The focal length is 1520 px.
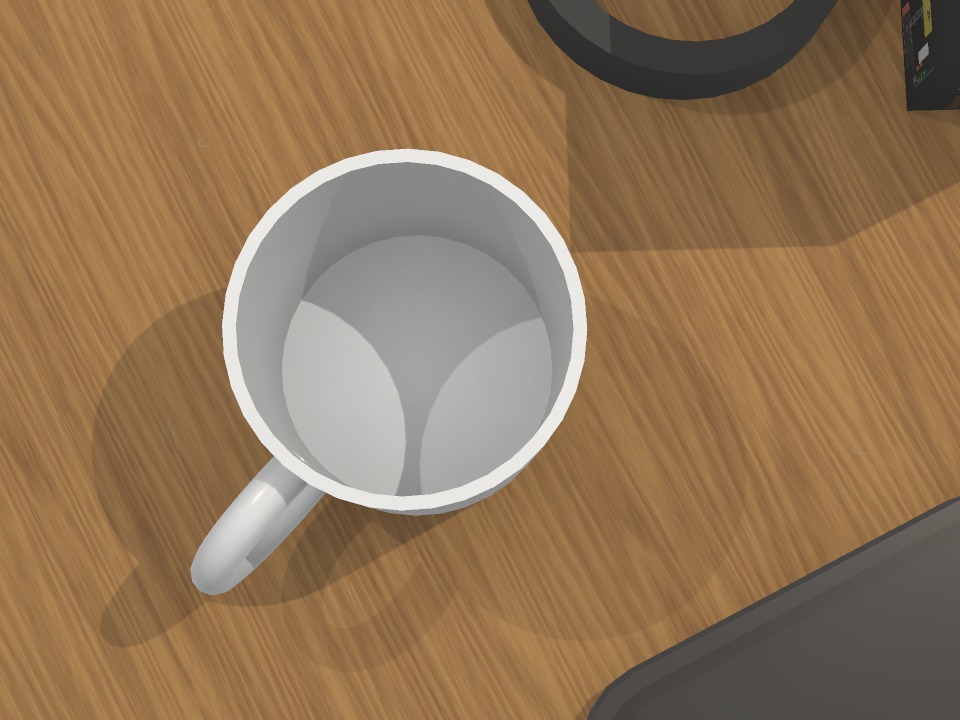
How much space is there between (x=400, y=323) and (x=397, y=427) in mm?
28

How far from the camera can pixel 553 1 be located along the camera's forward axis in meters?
0.403

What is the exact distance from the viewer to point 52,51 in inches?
16.75

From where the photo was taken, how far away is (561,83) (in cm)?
42.6

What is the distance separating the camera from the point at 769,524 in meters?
0.412

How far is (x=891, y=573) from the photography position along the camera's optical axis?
16.05 inches

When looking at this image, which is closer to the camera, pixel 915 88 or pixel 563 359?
pixel 563 359

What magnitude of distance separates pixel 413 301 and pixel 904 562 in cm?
15.0

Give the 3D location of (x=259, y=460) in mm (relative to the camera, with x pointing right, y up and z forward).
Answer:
(-60, -27, 413)

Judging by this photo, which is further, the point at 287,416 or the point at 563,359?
the point at 287,416

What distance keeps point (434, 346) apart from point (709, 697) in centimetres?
11.9

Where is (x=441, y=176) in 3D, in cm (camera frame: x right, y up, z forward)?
(-0.9, 4.2, 34.4)

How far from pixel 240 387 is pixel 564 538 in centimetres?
11.9

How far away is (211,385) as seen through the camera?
1.362 feet

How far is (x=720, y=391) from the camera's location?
416mm

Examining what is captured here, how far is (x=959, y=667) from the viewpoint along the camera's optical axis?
0.405 meters

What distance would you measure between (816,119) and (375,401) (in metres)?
0.146

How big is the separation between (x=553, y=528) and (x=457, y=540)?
26 millimetres

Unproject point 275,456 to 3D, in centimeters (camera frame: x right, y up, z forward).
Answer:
(-4.4, -2.1, 32.7)

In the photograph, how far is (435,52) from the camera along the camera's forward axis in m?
0.426
